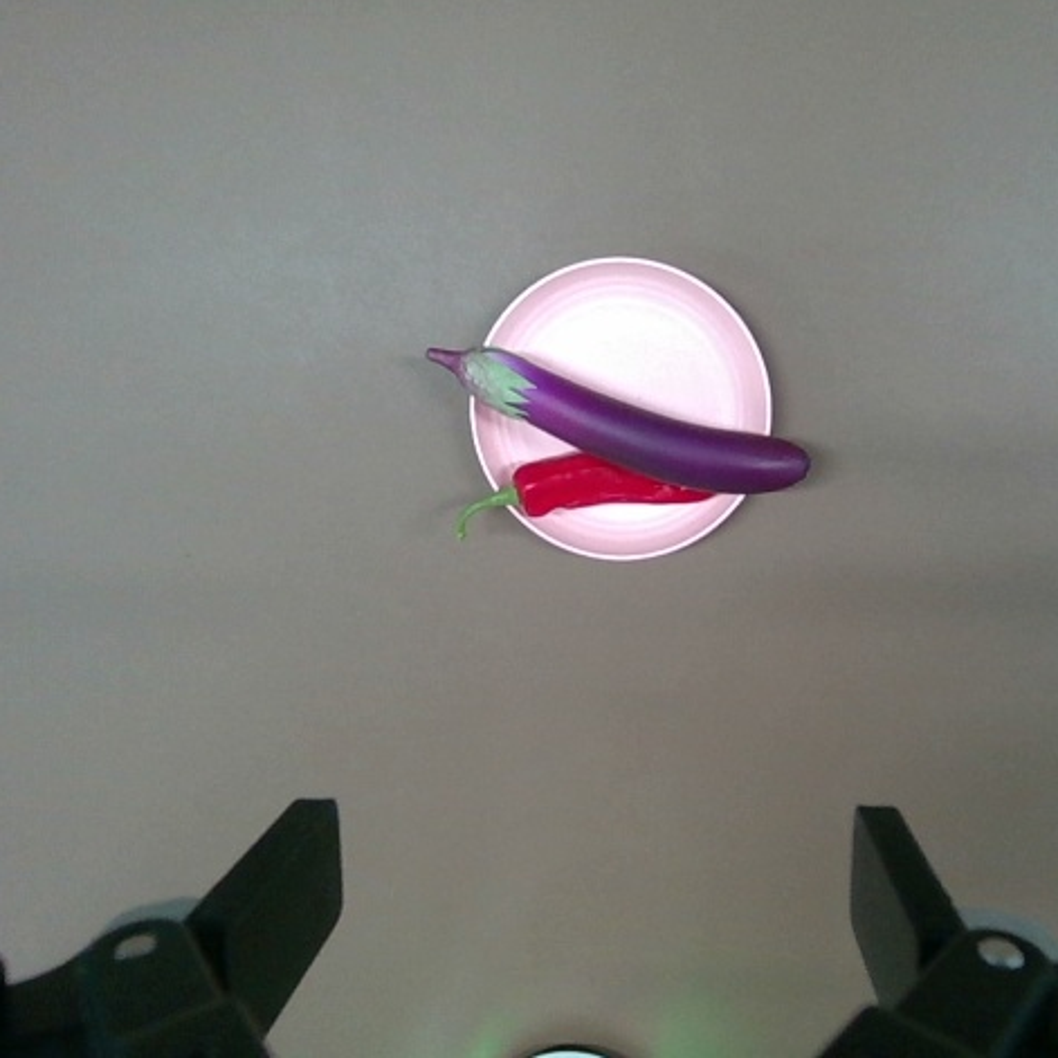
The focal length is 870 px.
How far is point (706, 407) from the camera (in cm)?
59.3
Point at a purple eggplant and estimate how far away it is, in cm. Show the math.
Pixel: (722, 461)
Opposite edges: (455, 374), (793, 483)
Apparent span = sqrt((793 - 455)**2 + (483 - 374)**2) = 355 px
True span ~ 22.3 cm
Depth = focal length * true span / apparent span = 870 * 22.3 / 355 = 54.7 cm
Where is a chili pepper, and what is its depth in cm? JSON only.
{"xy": [571, 479], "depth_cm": 56.8}
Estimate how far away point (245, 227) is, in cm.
58.3
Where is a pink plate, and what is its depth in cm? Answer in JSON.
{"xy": [627, 326], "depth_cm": 58.5}
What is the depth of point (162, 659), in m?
0.647
